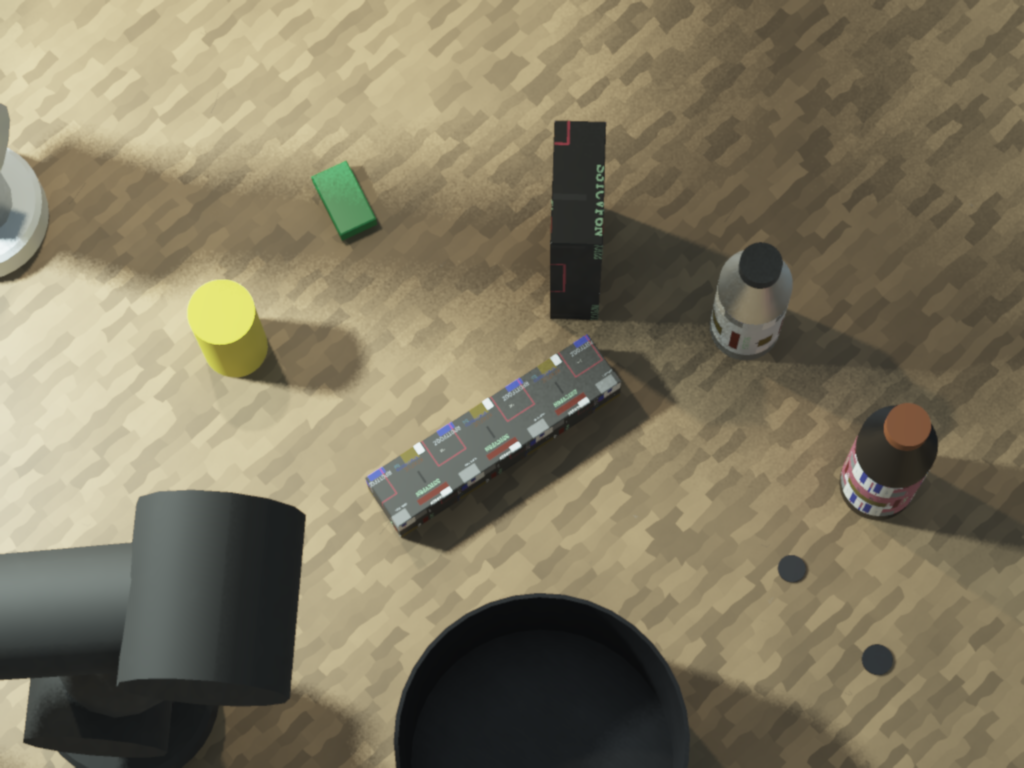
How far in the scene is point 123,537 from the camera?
73.42 inches

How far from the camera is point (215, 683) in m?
1.377

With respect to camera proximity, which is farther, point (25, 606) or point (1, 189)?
point (1, 189)

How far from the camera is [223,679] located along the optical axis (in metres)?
1.372

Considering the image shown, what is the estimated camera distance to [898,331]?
1.899 metres

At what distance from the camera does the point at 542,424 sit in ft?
6.046

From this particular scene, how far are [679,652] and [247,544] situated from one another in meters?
0.527

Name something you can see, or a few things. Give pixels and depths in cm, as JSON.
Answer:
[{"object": "box", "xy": [577, 219], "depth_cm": 173.9}, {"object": "cylinder", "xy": [227, 328], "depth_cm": 181.4}]

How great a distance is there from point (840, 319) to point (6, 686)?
0.673m

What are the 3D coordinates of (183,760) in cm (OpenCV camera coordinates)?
(-23.4, 26.8, 180.0)

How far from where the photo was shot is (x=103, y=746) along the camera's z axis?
1.690 m

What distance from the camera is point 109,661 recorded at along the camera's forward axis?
1426mm

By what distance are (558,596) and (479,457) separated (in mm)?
150

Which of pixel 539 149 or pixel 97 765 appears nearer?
pixel 97 765

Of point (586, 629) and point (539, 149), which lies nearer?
point (586, 629)

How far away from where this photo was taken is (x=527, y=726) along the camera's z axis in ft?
5.969

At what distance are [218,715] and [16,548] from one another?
19.7cm

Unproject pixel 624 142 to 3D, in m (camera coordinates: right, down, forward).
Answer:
(0.086, -0.185, 1.942)
